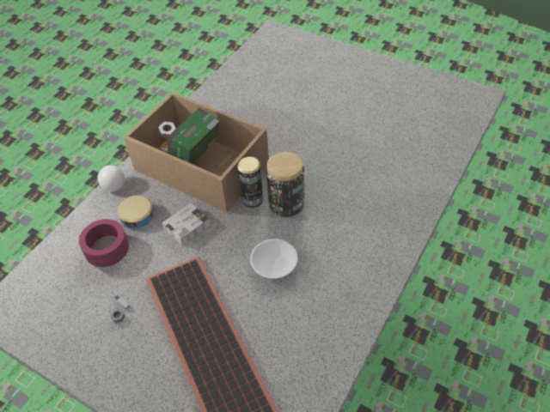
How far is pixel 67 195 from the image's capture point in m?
2.444

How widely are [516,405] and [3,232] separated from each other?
1.983 meters

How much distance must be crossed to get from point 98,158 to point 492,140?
174.1 centimetres

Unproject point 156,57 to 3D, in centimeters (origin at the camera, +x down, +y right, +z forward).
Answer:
(-78.1, -61.9, 304.0)

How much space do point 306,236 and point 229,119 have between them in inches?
14.60

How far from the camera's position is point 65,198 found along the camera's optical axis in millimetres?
2432

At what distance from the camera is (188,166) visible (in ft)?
4.538

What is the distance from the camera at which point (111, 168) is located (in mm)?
1462

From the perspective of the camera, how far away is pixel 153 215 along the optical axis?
4.696 ft

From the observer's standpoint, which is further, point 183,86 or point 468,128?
point 183,86

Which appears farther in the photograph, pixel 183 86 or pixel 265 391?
pixel 183 86

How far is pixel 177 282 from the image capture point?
129.4 cm

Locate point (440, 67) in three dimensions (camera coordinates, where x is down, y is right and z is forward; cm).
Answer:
(-69.0, 82.2, 288.2)

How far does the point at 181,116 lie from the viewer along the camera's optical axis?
160.0cm

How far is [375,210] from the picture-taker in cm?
142.2

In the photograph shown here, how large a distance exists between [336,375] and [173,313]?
368 millimetres

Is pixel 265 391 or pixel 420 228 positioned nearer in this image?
pixel 265 391
